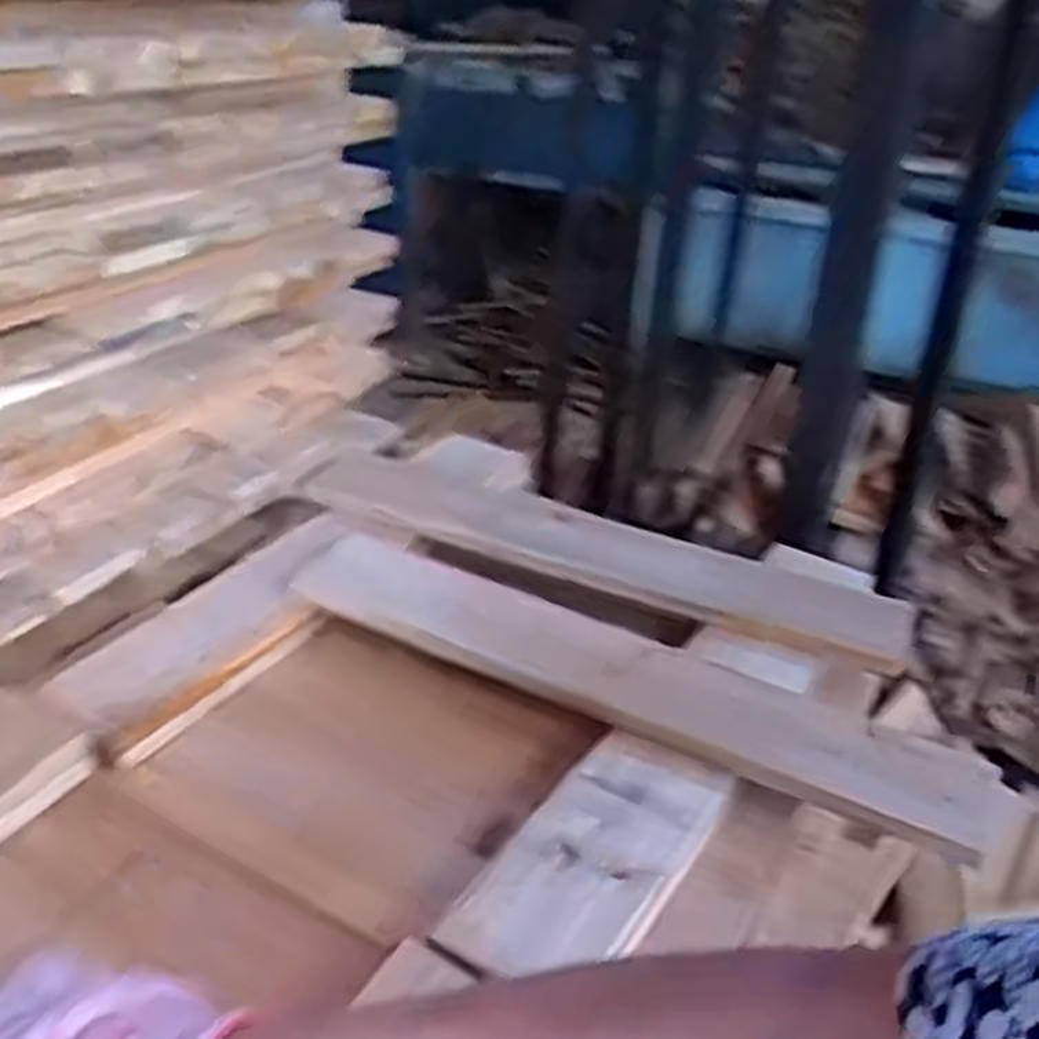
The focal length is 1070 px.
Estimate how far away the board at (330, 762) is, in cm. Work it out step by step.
Endpoints: (119, 787), (598, 725)
Real size ≈ 32.1 cm
Apparent size = sqrt((598 - 119)^2 + (787 - 725)^2) = 483 px
Depth = focal length * real size / apparent size = 1070 * 32.1 / 483 = 71.1 cm
